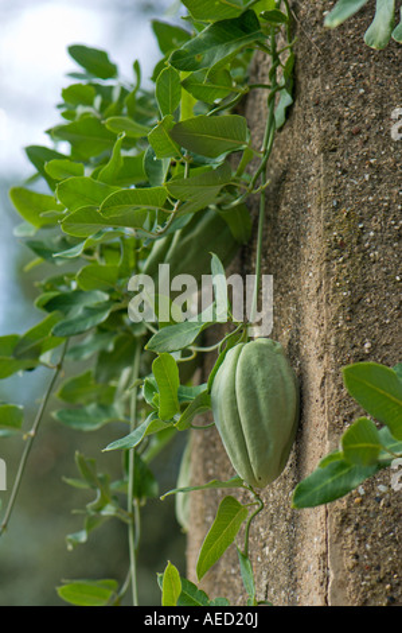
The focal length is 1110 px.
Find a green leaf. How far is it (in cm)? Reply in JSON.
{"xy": [218, 43], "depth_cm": 69.4}
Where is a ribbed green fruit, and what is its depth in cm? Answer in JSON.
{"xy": [256, 410], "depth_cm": 64.7}
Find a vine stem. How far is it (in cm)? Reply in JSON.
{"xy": [264, 173], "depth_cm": 74.6}
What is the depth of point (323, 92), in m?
0.69
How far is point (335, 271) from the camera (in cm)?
65.9
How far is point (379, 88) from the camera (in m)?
0.68
